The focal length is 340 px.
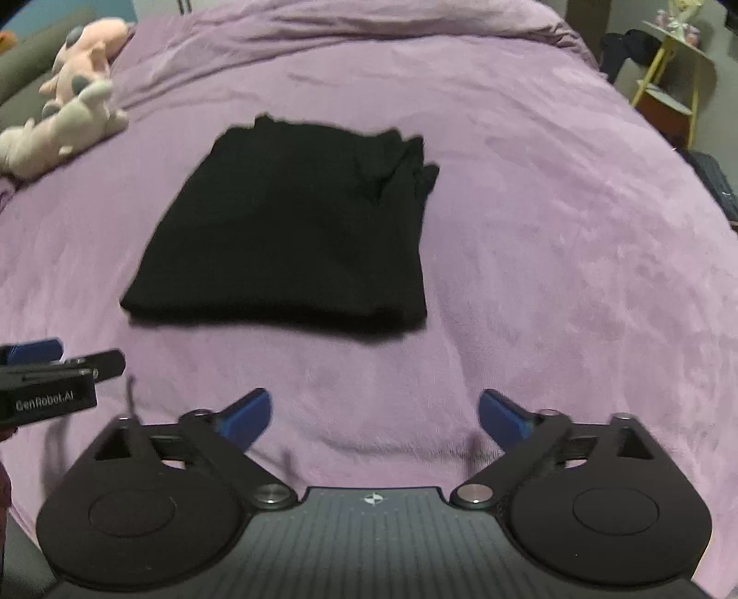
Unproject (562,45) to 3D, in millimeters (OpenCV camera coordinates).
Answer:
(540, -763, 641)

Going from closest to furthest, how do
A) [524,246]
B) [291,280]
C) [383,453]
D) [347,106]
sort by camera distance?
[383,453], [291,280], [524,246], [347,106]

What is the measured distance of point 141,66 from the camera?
62.8cm

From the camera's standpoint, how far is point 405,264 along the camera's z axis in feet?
0.691

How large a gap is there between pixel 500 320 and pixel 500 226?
0.090 meters

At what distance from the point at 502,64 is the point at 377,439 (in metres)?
0.657

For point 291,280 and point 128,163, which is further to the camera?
point 128,163

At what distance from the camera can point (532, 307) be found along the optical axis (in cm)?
20.4

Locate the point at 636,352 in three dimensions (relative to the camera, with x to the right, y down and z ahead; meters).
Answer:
(0.173, 0.026, 0.176)

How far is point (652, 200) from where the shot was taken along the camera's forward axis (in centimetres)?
26.1

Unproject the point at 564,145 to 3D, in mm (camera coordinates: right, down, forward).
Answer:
(222, -194, 319)

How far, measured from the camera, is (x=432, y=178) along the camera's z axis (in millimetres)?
285

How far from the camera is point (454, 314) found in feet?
0.687

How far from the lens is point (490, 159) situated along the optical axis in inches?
12.11

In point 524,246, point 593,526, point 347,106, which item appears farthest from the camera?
point 347,106

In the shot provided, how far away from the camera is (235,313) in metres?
0.214

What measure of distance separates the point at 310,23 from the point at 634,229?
836 millimetres

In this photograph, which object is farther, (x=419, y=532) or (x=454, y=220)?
(x=454, y=220)

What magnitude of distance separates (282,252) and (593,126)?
44.2 centimetres

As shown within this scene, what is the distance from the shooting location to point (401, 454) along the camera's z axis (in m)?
0.169

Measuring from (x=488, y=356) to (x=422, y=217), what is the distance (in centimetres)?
12.2

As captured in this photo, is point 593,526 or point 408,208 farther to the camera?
point 408,208

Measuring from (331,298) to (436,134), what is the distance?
254mm
